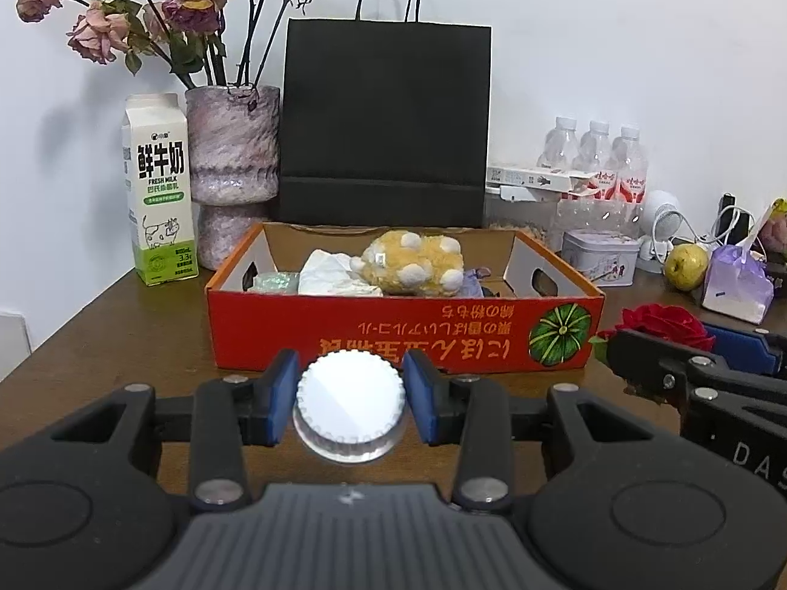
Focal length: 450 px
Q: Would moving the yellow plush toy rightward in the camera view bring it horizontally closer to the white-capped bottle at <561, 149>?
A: yes
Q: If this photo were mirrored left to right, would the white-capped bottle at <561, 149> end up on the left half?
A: yes
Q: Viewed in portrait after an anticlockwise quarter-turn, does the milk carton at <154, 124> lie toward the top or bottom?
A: bottom
